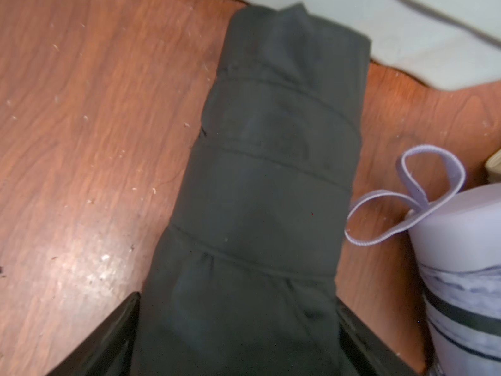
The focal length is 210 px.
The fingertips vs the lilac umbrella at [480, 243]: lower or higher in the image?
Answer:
lower
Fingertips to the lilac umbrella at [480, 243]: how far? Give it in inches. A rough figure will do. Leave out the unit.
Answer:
4
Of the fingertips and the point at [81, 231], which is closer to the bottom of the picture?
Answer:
the fingertips
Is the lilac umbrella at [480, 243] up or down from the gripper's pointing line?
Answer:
up
